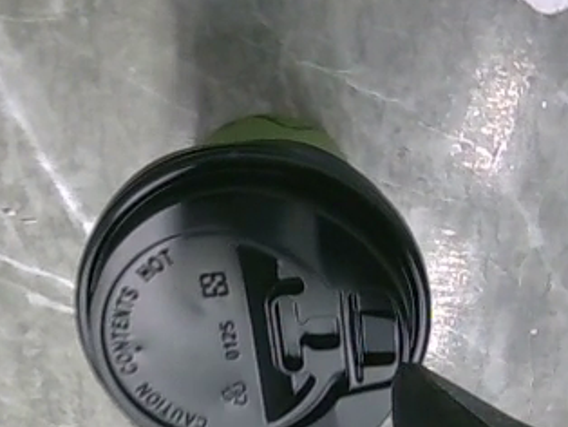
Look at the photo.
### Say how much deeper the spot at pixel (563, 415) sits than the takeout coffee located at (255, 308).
5.7 in.

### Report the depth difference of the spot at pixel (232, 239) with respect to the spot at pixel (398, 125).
-4.4 in.

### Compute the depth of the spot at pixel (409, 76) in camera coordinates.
10.5 in.

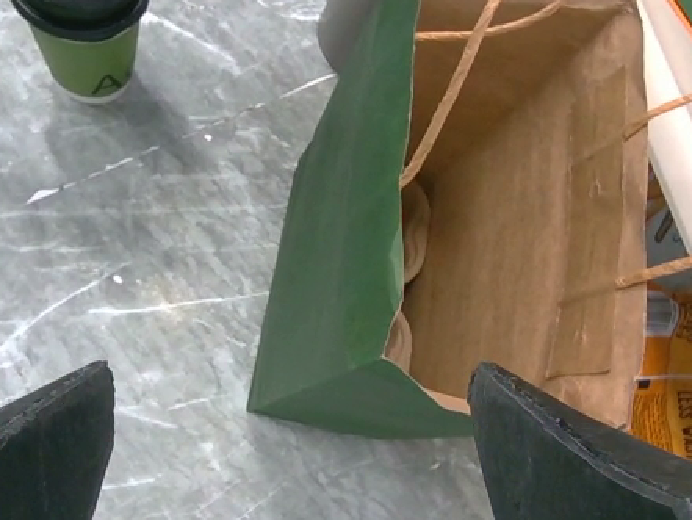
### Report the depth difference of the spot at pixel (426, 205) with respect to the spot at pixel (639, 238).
9.3 in.

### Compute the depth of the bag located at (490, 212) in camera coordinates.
16.1 in.

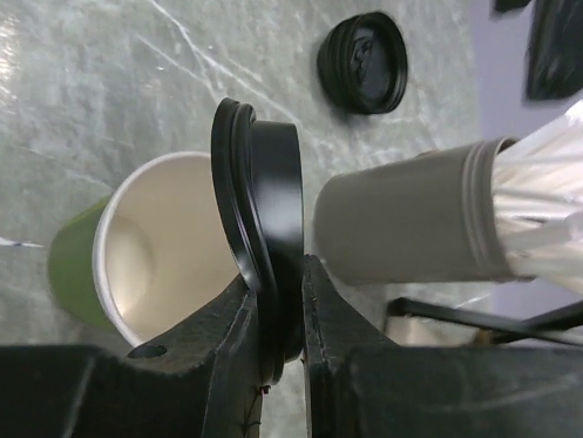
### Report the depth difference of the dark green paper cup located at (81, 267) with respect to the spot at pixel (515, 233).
-3.3 in.

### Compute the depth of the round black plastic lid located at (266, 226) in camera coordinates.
4.7 in.

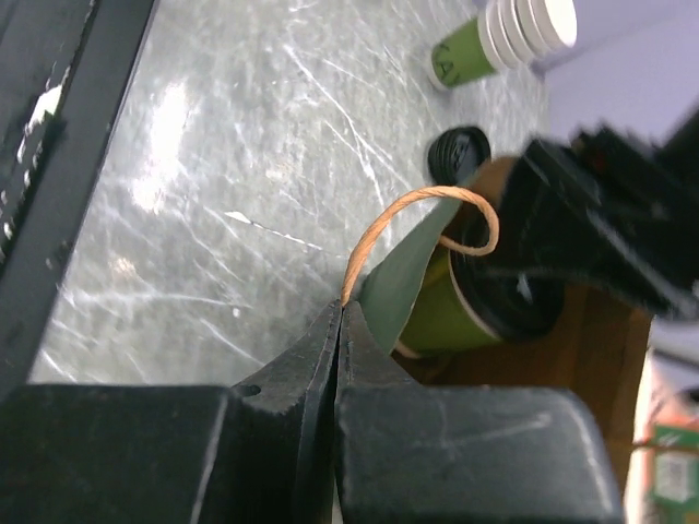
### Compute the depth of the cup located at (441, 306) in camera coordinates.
11.0 in.

